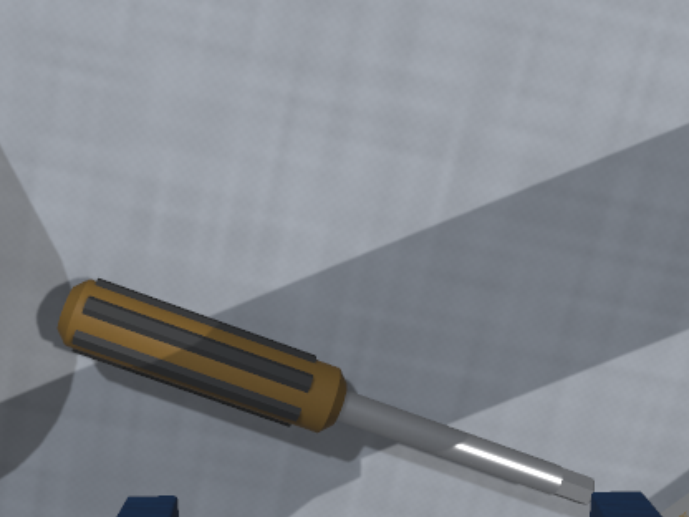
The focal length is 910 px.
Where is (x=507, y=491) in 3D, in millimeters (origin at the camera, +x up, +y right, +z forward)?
(-66, 46, 257)

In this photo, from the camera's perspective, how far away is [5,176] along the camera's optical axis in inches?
8.97

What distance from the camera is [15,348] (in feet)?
0.79

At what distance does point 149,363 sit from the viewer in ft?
0.73

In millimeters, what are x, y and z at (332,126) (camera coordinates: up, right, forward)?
(33, -3, 229)

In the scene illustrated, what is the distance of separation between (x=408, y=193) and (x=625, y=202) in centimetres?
5.6

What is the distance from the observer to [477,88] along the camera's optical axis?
0.23 metres

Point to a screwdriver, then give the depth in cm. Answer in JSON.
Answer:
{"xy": [272, 380], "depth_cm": 22.6}

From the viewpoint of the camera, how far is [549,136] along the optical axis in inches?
9.14

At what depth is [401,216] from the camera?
9.27 inches

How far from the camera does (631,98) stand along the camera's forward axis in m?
0.23

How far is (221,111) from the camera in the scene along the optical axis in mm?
226
